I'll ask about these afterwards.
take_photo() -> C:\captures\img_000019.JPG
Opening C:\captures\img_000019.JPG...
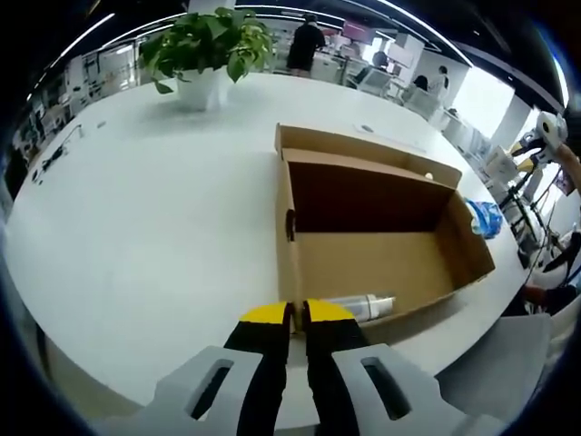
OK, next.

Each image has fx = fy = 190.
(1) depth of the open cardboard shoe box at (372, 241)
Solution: I'd estimate 254 millimetres.
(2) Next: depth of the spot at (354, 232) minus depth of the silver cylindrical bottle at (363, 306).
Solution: 93 millimetres.
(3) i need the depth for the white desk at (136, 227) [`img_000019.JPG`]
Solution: The camera is 196 millimetres from the white desk at (136, 227).
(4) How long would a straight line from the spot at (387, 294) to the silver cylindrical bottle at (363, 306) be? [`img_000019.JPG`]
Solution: They're about 63 millimetres apart.
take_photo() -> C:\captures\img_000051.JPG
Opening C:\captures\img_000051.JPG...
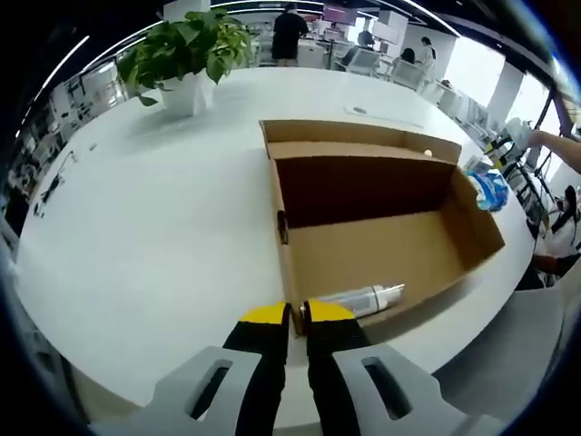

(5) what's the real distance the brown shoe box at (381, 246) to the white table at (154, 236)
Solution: Best guess: 308 millimetres.
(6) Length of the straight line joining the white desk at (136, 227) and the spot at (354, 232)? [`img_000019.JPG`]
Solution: roughly 309 millimetres
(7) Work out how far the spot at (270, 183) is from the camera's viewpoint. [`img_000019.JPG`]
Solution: The spot at (270, 183) sits about 288 millimetres away.
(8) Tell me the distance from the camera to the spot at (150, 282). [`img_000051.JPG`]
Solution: I'd estimate 176 millimetres.
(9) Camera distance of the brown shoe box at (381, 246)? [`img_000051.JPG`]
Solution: 229 millimetres, roughly.
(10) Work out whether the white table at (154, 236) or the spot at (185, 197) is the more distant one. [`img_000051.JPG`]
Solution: Looks like the spot at (185, 197).
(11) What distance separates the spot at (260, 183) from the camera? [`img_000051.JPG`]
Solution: Somewhere near 277 millimetres.
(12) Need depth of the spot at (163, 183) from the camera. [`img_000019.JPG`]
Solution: It's roughly 250 millimetres from the lens.
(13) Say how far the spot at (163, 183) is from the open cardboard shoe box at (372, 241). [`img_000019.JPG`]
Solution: approx 331 millimetres
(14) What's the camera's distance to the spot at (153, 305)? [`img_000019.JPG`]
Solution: It's roughly 149 millimetres from the lens.
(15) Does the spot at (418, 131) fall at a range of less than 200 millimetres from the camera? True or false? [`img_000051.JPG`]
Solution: False.
